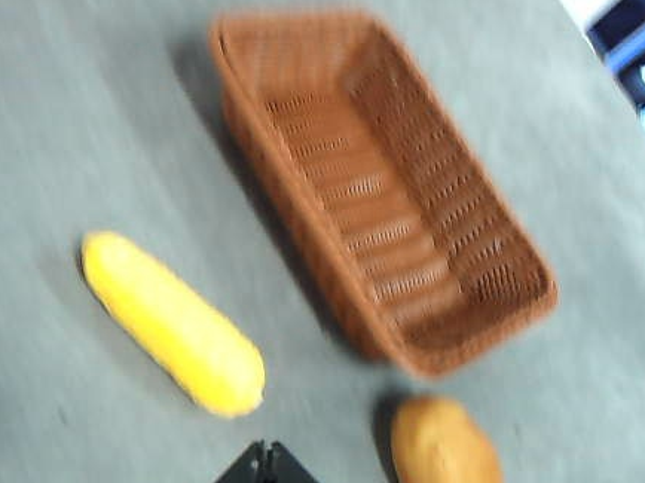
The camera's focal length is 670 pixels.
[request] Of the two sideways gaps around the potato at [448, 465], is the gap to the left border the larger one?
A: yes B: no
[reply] A: yes
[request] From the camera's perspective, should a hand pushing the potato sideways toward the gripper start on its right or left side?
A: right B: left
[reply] A: right
